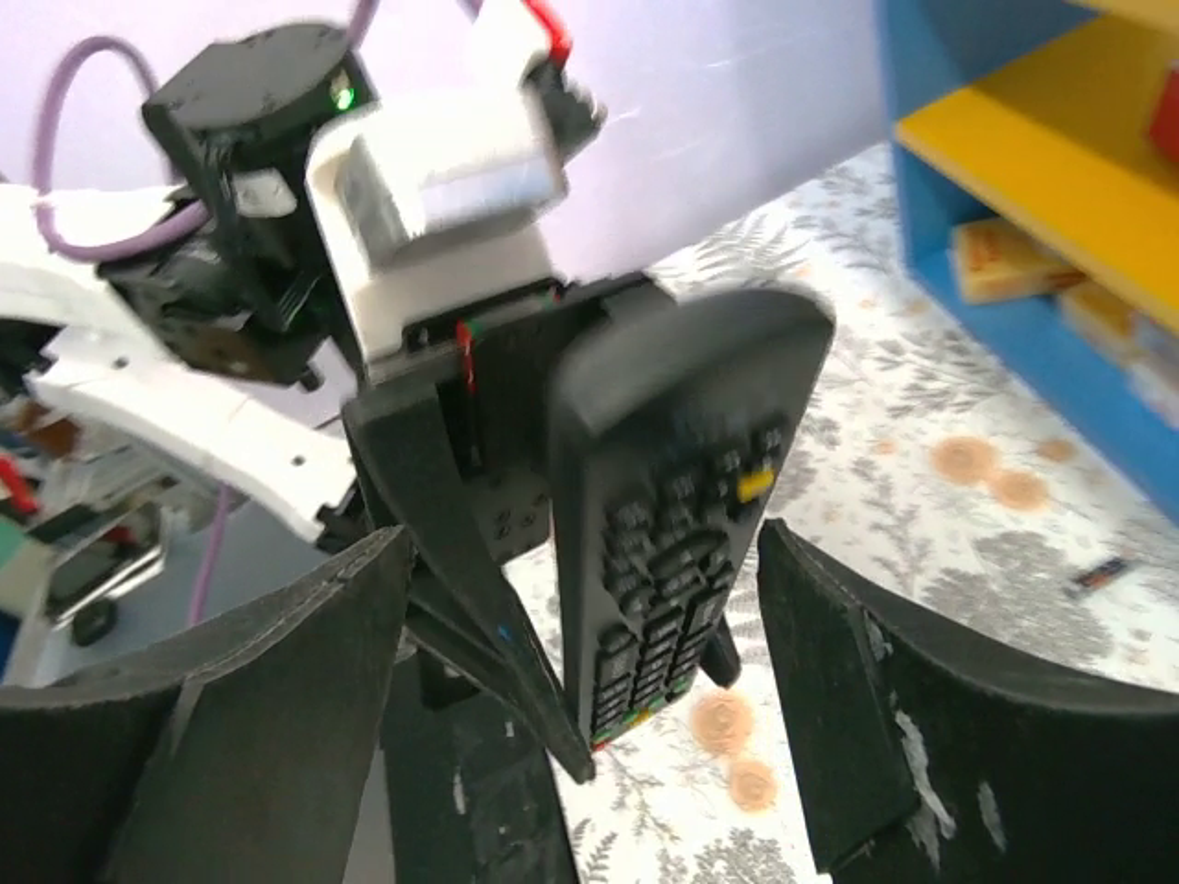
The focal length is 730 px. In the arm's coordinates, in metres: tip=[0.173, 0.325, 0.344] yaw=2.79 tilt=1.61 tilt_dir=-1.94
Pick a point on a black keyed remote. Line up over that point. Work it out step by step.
Black keyed remote: at (677, 406)
Spot straight below the gripper: (666, 655)
Error right in the image ≈ 0.033 m
Error up in the image ≈ -0.015 m, ignoring height (the point only appears above the landing spot because of the viewpoint)
Image right, in the arm's axes = (cos(yaw), sin(yaw)) = (cos(2.79), sin(2.79)) = (-0.939, 0.344)
Image up, in the arm's axes = (-sin(yaw), cos(yaw)) = (-0.344, -0.939)
Move = error right × image right + error up × image up = 0.033 × (-0.939, 0.344) + (-0.015) × (-0.344, -0.939) = (-0.026, 0.025) m
Goal = tip + move = (0.173, 0.325) + (-0.026, 0.025) = (0.147, 0.350) m
Distance to move = √((-0.026)² + 0.025²) = 0.036 m
Lined up already (within 0.02 m)? 0.036 ≥ 0.02, so no
